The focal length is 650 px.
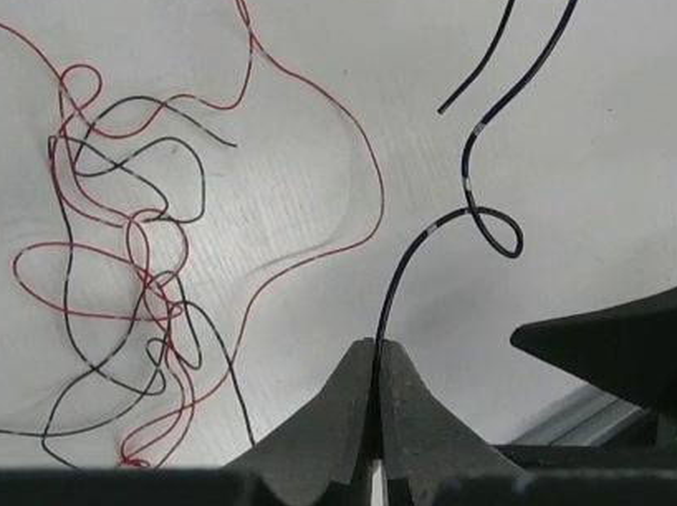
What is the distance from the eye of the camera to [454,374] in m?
0.418

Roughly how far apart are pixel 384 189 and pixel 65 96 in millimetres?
182

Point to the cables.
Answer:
(131, 268)

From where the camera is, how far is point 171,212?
1.154ft

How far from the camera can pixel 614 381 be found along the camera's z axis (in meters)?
0.279

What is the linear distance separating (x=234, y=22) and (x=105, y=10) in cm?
6.6

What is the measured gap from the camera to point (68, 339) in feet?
1.092

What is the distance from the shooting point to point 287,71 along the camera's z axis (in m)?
0.375

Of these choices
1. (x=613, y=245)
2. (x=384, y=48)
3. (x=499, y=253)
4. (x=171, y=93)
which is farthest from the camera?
(x=613, y=245)

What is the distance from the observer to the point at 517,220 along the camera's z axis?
1.431 feet

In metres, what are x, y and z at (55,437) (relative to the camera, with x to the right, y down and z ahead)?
(-0.147, 0.095, 0.330)

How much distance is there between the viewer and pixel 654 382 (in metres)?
0.276

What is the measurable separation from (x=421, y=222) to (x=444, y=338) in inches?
3.04

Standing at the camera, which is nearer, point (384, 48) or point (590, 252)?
point (384, 48)

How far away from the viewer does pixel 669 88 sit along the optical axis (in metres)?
0.495

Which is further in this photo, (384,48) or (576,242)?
(576,242)

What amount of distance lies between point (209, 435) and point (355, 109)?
0.208 metres

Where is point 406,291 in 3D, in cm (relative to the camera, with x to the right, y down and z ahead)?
(4.0, 2.5, 40.4)
